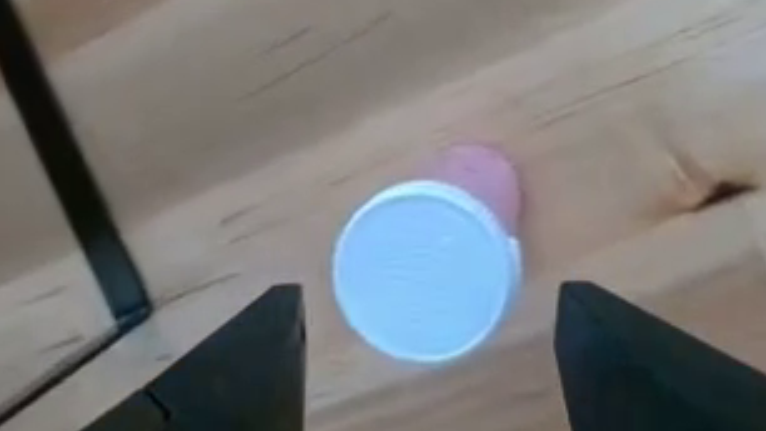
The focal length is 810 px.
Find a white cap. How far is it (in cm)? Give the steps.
Position in the image: (424, 269)
Opposite edges: (360, 335), (487, 208)
Size in pixels = √((487 − 360)² + (335 − 208)²) = 180 px
Physical size ≈ 2.7 cm
Distance = focal length × physical size ÷ size in pixels = 810 × 2.7 ÷ 180 = 12.2 cm
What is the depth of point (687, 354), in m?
0.082
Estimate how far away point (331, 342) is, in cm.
19.7
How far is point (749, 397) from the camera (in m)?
0.072
